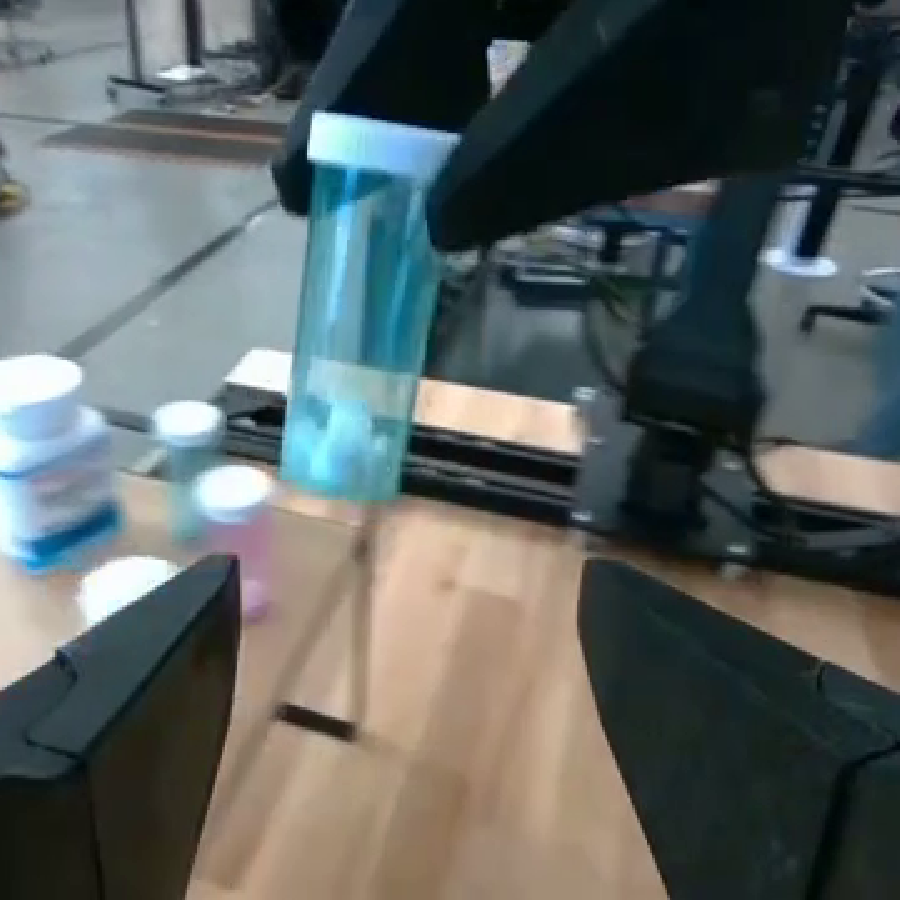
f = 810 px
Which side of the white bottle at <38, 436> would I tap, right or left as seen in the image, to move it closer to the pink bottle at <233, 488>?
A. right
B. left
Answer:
B. left
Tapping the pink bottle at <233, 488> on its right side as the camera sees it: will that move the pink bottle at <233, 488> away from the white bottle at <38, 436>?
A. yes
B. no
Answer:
B. no
